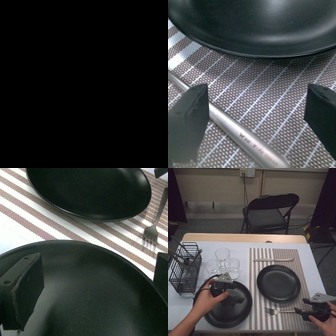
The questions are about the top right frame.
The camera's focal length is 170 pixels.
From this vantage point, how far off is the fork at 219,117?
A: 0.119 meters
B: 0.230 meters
A
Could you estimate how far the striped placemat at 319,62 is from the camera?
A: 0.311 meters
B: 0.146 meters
B
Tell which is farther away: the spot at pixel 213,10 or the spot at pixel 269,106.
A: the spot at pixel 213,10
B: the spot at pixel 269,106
A
